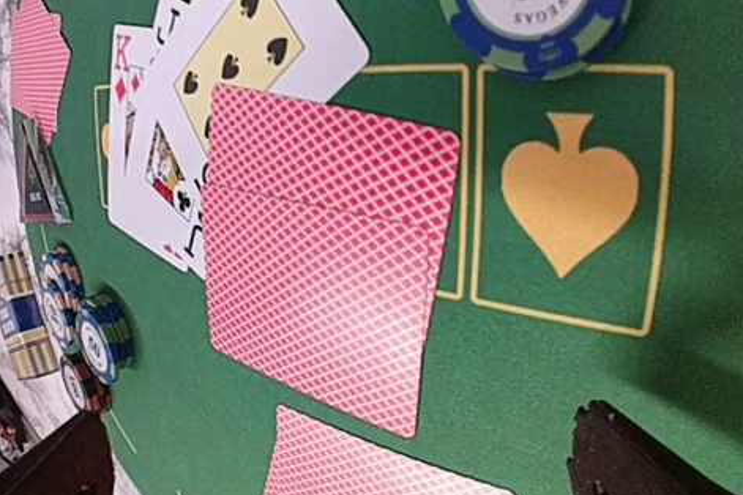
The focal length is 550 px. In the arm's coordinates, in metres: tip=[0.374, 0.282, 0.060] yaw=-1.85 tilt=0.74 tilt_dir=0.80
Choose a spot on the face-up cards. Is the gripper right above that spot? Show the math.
Face-up cards: pixel (248, 37)
Where the gripper would land: (458, 359)
Error right in the picture ≈ -0.071 m
Error up in the picture ≈ 0.084 m
Picture right, in the arm's axes = (cos(yaw), sin(yaw)) = (cos(-1.85), sin(-1.85)) = (-0.276, -0.961)
Picture up, in the arm's axes = (-sin(yaw), cos(yaw)) = (0.961, -0.276)
Move = error right × picture right + error up × picture up = -0.071 × (-0.276, -0.961) + 0.084 × (0.961, -0.276) = (0.100, 0.045) m
Goal = tip + move = (0.374, 0.282) + (0.100, 0.045) = (0.474, 0.327) m
Length of the move = √(0.100² + 0.045²) = 0.110 m
Lined up (within 0.02 m)? 0.110 ≥ 0.02, so no
